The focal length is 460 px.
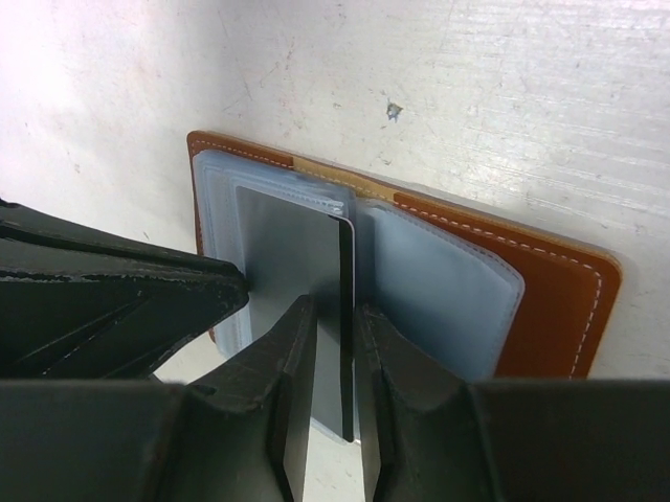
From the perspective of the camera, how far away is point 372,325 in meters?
0.114

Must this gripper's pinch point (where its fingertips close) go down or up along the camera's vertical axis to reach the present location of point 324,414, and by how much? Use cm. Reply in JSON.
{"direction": "down", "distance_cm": 4.5}

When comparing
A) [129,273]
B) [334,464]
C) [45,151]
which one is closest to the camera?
[129,273]

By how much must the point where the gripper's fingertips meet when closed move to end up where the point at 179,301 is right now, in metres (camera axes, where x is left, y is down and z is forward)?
(0.052, -0.001, 0.005)

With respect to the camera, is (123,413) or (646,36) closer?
(123,413)

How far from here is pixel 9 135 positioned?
1.274ft

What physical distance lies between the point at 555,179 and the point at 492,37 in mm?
34

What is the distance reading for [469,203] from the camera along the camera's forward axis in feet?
0.380

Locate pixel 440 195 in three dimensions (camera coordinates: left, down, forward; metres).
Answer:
(-0.028, -0.015, 0.121)

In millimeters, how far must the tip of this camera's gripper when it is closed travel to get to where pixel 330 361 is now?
23

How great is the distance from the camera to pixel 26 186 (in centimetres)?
40.6

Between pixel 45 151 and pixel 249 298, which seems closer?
pixel 249 298

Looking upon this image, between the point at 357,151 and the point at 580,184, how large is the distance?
0.204ft

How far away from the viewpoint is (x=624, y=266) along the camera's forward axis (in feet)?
0.312

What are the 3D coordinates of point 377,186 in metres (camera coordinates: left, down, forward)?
(-0.013, -0.019, 0.134)

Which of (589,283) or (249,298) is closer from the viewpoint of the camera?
(589,283)

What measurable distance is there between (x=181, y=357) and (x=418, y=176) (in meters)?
0.218

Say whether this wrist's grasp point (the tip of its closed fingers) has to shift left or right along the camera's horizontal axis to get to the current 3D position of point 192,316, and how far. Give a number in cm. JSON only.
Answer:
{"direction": "left", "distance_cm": 5.0}

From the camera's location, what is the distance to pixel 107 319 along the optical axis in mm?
142

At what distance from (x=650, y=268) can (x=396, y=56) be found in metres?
0.077

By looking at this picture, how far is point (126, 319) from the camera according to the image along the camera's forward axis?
5.74 inches

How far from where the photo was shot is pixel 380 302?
14.6 centimetres

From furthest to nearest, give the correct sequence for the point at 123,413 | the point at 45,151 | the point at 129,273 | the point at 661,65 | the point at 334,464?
the point at 45,151, the point at 334,464, the point at 129,273, the point at 661,65, the point at 123,413

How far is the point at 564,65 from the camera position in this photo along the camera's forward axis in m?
0.091

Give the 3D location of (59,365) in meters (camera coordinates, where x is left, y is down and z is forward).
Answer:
(0.084, 0.035, 0.139)

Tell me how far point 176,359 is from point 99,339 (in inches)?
6.22

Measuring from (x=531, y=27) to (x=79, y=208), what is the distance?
0.325 m
